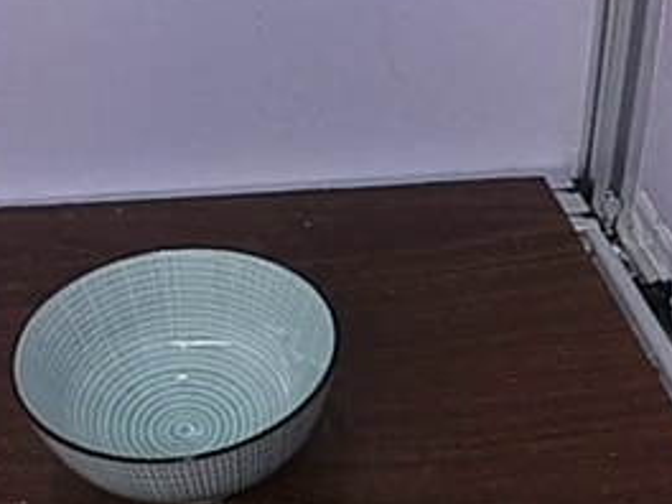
1. Of the two, point (574, 212) and the teal bowl at (179, 367), which is closest to the camera? Answer in a sentence.
Between point (574, 212) and the teal bowl at (179, 367), the one that comes first in depth is the teal bowl at (179, 367).
2. am i right that point (426, 339) is further from camera than point (444, 179)
no
3. I'd like the distance from the camera to point (34, 215). Answer in a sentence.
In this image, the depth of point (34, 215) is roughly 0.475 metres.
4. Give me the depth of point (143, 332). Answer in a sentence.
The depth of point (143, 332) is 0.326 metres.
5. Depth order question: does point (245, 467) come after point (342, 418) going away from the camera?
no
